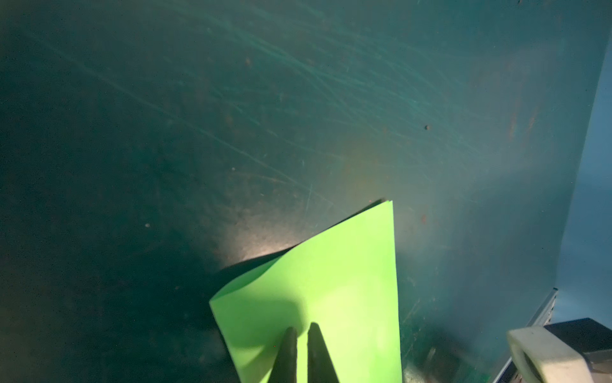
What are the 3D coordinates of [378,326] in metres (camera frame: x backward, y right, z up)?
(-0.131, 0.047, -0.071)

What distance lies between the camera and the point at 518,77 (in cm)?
17.4

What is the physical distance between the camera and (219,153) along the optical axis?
2.73 inches

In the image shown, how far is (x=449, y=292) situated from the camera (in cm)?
17.7

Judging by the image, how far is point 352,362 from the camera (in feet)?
0.405

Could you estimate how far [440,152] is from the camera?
13.4 centimetres

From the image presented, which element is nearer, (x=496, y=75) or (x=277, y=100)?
(x=277, y=100)

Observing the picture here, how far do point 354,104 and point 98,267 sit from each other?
0.337 ft

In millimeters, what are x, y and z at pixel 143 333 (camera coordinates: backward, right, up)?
(-67, -50, -38)

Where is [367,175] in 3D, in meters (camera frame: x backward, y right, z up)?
(-0.105, 0.031, 0.012)

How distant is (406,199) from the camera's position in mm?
125

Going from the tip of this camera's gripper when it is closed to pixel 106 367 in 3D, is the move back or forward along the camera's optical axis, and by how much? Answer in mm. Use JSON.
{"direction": "back", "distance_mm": 31}

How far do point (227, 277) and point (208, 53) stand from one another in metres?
0.068

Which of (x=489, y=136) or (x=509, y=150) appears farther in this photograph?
(x=509, y=150)

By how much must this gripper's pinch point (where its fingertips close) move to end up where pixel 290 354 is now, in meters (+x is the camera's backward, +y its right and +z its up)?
(0.020, -0.004, 0.002)

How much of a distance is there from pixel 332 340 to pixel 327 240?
5.2 cm

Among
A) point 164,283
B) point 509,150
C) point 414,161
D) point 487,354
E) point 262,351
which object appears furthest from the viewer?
point 487,354

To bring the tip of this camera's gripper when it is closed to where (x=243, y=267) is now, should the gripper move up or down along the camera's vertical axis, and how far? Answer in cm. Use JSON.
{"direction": "up", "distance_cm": 2.8}

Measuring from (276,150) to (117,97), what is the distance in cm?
4.5

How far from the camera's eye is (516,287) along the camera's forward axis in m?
0.283

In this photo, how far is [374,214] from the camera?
11.2 centimetres

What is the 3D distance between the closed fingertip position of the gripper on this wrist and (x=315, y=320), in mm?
11

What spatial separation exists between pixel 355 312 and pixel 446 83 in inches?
5.27

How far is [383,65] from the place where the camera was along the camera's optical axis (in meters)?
0.098

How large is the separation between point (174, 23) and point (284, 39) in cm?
3.3

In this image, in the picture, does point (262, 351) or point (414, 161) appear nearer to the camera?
point (262, 351)

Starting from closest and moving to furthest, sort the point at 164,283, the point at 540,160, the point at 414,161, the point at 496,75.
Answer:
the point at 164,283, the point at 414,161, the point at 496,75, the point at 540,160
